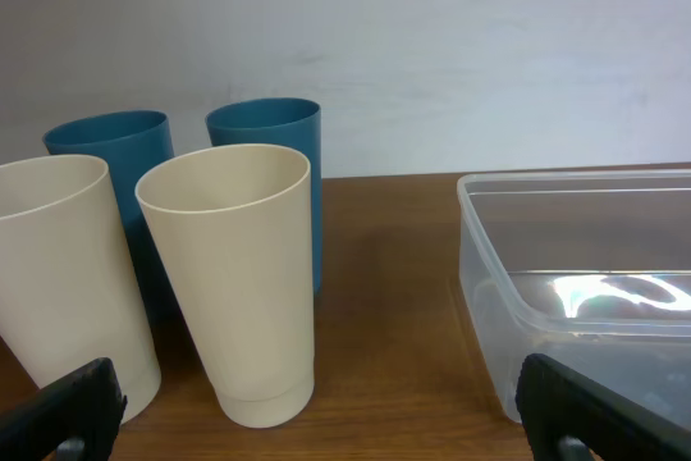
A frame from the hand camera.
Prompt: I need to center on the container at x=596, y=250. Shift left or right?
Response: Right

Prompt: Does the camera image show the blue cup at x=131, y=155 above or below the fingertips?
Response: Above

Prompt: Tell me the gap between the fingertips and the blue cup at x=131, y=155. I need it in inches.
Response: 9.9 in

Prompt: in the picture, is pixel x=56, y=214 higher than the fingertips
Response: Yes

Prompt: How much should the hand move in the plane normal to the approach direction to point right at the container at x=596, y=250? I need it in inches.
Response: Right: 9.8 in / down: 4.2 in

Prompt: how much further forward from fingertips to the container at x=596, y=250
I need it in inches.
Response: 10.2 in

